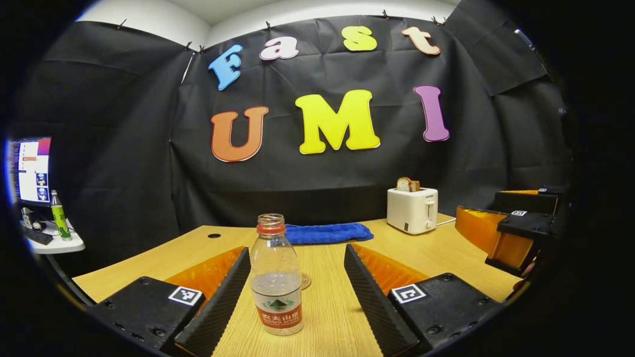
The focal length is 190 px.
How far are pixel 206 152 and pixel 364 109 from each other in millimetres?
766

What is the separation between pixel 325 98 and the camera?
0.768 metres

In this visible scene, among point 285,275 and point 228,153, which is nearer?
point 285,275

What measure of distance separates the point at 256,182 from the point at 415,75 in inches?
37.54

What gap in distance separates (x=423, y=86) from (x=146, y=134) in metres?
1.393

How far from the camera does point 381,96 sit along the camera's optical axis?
750mm

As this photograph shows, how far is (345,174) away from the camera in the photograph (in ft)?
2.445

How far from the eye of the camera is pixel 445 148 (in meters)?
0.730

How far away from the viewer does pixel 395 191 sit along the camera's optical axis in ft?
2.050

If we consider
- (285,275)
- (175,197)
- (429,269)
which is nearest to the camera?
(285,275)

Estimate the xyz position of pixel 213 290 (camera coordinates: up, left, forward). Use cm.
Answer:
(-7.2, 5.5, 7.6)

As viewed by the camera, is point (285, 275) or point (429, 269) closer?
point (285, 275)

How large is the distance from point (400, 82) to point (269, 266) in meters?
0.954

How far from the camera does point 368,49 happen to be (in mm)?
754

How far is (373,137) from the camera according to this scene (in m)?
0.750

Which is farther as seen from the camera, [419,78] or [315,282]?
[419,78]

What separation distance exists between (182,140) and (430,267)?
3.767ft

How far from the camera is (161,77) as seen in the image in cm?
66.6

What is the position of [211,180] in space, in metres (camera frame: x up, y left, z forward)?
(-0.014, 0.482, 0.774)

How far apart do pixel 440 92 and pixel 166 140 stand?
1425 mm

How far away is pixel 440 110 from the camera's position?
709 millimetres

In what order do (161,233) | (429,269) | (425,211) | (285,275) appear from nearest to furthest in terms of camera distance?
(285,275)
(429,269)
(425,211)
(161,233)

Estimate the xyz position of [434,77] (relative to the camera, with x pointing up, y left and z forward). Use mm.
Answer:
(561, -605, 695)
